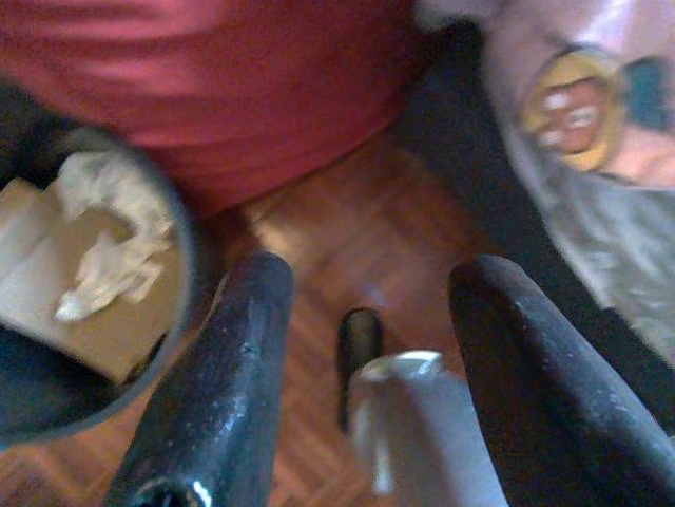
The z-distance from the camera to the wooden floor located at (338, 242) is 665 millimeters.
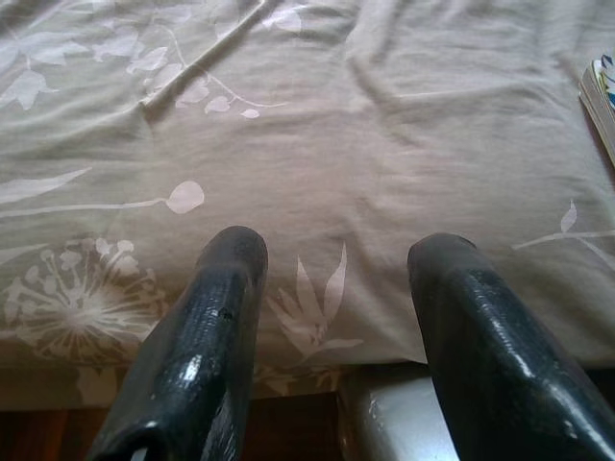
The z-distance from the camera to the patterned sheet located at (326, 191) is 227 millimeters.
